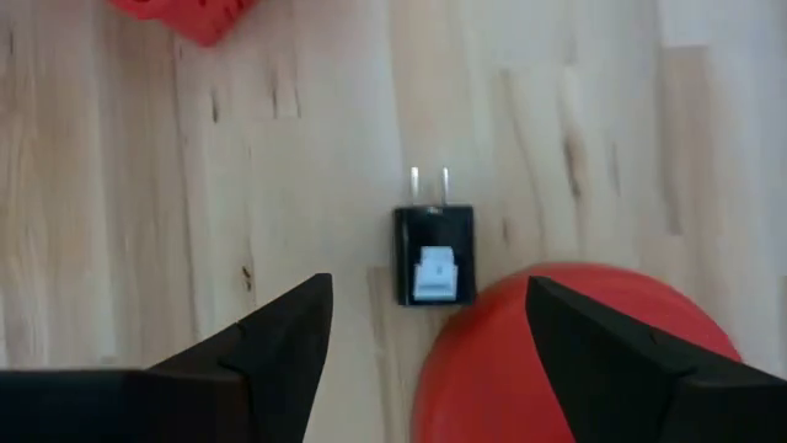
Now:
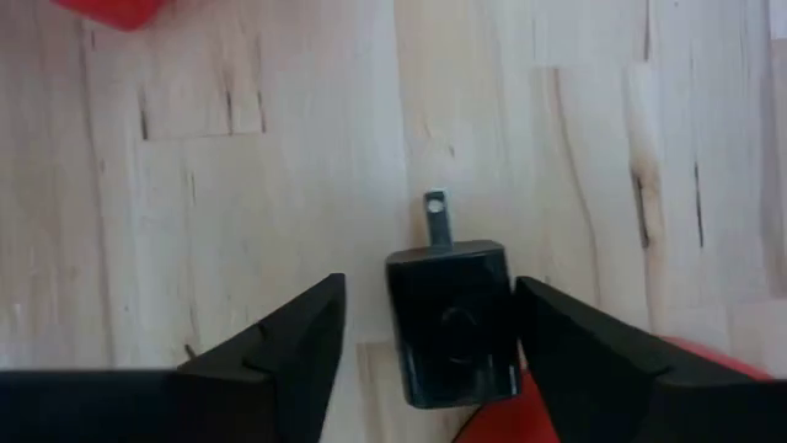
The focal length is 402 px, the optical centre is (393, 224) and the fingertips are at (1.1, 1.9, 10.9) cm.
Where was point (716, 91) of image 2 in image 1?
[624, 86]
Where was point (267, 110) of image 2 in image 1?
[302, 101]
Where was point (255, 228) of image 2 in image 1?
[293, 184]
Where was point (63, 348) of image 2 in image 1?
[157, 270]
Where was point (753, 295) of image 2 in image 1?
[656, 233]
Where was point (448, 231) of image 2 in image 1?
[432, 189]
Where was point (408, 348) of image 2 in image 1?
[404, 270]
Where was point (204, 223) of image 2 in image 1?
[257, 180]
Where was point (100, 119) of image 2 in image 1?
[184, 109]
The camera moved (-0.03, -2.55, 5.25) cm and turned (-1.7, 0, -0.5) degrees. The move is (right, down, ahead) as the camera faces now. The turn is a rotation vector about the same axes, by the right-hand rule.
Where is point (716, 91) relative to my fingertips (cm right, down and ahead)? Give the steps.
Match in image 1: (624, 86)
Lens distortion: small
Corrected for the turn = (624, 86) rotated by (1.7, 0, 0.5) degrees = (628, 75)
Shift in x = 628 - 716 = -88 px
Pixels from centre = 628 - 393 = 235 px
Depth = (focal length · move right - pixels from centre · move ahead) / shift = (402 · (-0.03) - 235 · 5.25) / (-88) = (-12.06 - 1233.75) / (-88) = -1245.81 / (-88) = 14.2 cm
Right of the camera ≈ 11.6 cm
Down from the camera ≈ -4.7 cm
From the fingertips = (right, down, depth) - fingertips = (11.6, -4.7, 14.2) - (1.1, 1.9, 10.9) = (10.5, -6.6, 3.3) cm
Between the fingers? no
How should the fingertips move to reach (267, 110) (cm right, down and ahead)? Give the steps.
Match in image 1: (302, 101)
Lens distortion: small
Corrected for the turn = (302, 101) rotated by (1.7, 0, 0.5) degrees = (302, 87)
Shift in x = 302 - 267 = 35 px
Pixels from centre = 302 - 393 = -91 px
Depth = (focal length · move right - pixels from centre · move ahead) / shift = (402 · (-0.03) - (-91) · 5.25) / 35 = (-12.06 - (-477.75)) / 35 = 465.69 / 35 = 13.3 cm
Right of the camera = (x - centre x) · depth / focal length = (267 - 393) · 13.3 / 402 = -4.2 cm
Down from the camera = (y - centre y) · depth / focal length = (110 - 224) · 13.3 / 402 = -3.8 cm
From the fingertips = (right, down, depth) - fingertips = (-4.2, -3.8, 13.3) - (1.1, 1.9, 10.9) = (-5.3, -5.7, 2.4) cm
Between the fingers? no
